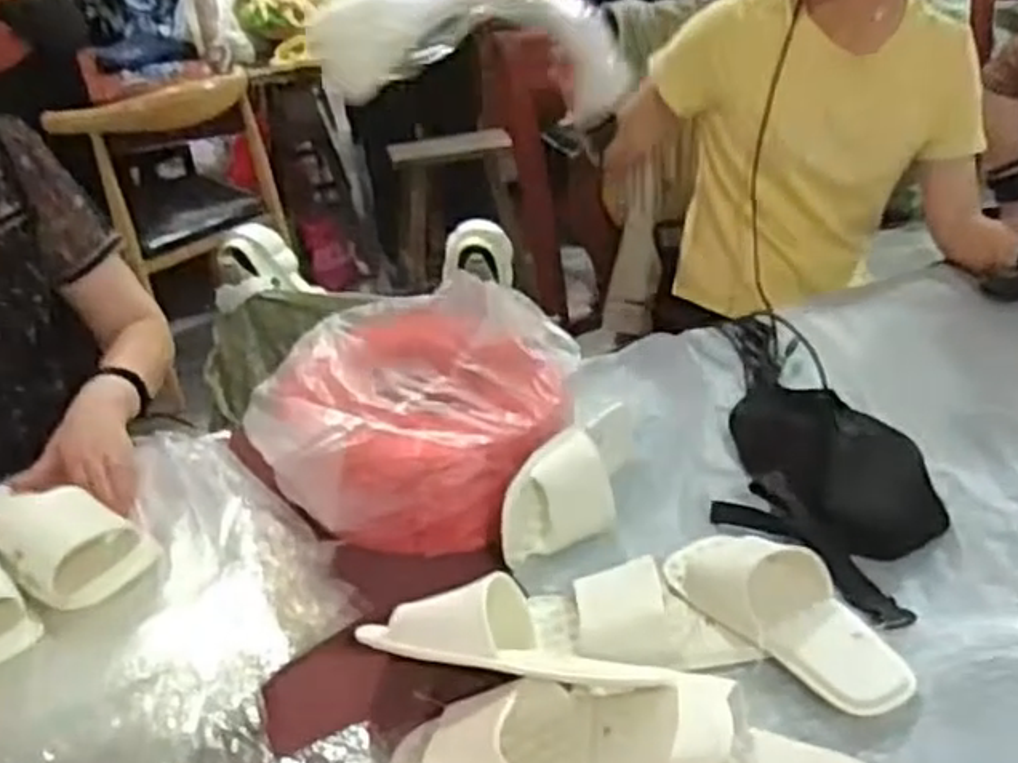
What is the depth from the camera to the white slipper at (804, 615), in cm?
79.2
